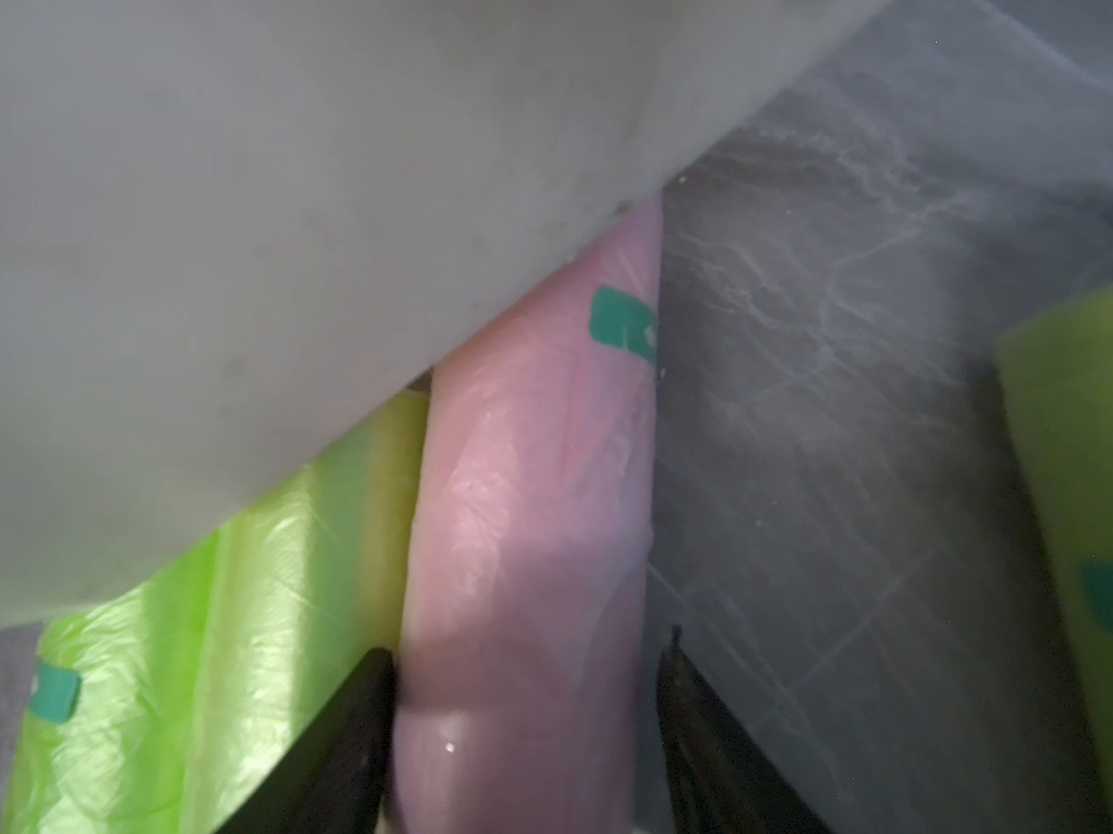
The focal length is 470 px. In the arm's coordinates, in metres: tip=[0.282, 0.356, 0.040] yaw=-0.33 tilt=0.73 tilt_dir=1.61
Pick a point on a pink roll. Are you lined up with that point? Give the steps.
Pink roll: pixel (531, 528)
Where the gripper would land if it went straight down: (527, 676)
Gap right in the picture ≈ 0.006 m
Gap up in the picture ≈ 0.029 m
Picture right, in the arm's axes = (cos(yaw), sin(yaw)) = (cos(-0.33), sin(-0.33)) = (0.946, -0.324)
Picture up, in the arm's axes = (-sin(yaw), cos(yaw)) = (0.324, 0.946)
Move = gap right × picture right + gap up × picture up = 0.006 × (0.946, -0.324) + 0.029 × (0.324, 0.946) = (0.015, 0.025) m
New position = tip + move = (0.282, 0.356) + (0.015, 0.025) = (0.297, 0.381) m
Distance to move = √(0.015² + 0.025²) = 0.029 m
Lined up (within 0.02 m)? 0.029 ≥ 0.02, so no
